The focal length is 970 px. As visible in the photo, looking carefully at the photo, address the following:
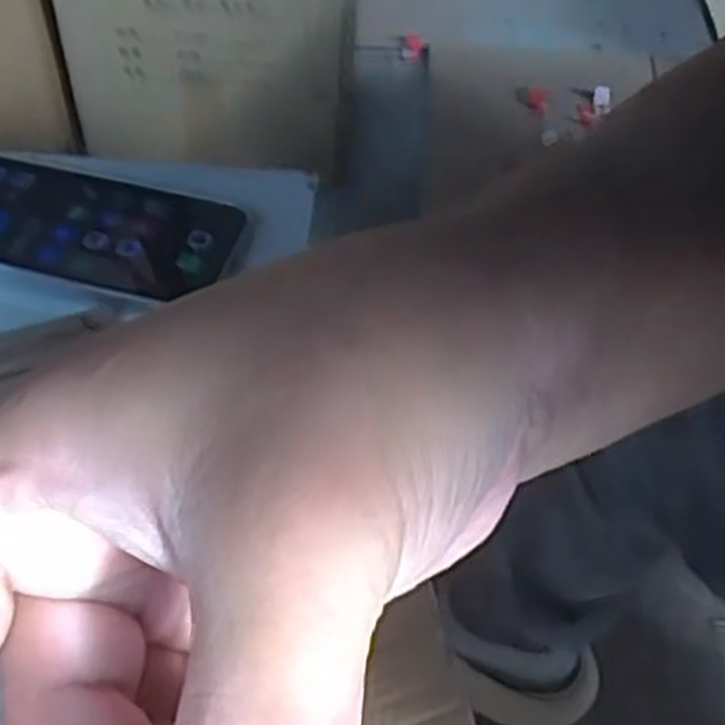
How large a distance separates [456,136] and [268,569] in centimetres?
120.7

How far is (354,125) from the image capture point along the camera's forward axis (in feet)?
4.213

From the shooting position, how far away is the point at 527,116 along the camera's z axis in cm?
123.6

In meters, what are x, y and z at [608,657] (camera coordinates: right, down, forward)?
(0.196, 0.237, 0.781)

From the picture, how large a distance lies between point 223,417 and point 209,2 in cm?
94.9

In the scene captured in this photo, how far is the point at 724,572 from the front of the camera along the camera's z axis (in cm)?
41.3

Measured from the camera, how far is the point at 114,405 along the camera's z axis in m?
0.154

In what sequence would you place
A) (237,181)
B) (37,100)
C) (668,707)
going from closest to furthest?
(237,181) < (668,707) < (37,100)

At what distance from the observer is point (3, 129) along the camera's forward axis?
1139 mm

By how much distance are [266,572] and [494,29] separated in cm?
133.3

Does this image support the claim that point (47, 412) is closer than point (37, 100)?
Yes

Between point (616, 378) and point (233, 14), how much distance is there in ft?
2.949

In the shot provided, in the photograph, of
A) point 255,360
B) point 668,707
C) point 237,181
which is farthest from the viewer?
point 668,707

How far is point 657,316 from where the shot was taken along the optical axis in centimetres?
21.7

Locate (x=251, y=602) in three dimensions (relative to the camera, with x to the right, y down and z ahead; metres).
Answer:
(-0.016, 0.033, 0.131)

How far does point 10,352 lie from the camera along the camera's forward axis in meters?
0.413

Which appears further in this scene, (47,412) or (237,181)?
(237,181)

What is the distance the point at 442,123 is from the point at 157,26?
1.389ft

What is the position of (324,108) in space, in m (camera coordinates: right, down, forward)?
(-0.045, -0.288, 1.113)

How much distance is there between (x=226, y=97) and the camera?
1.089 m

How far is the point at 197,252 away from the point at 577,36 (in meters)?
1.028

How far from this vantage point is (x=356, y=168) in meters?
1.266
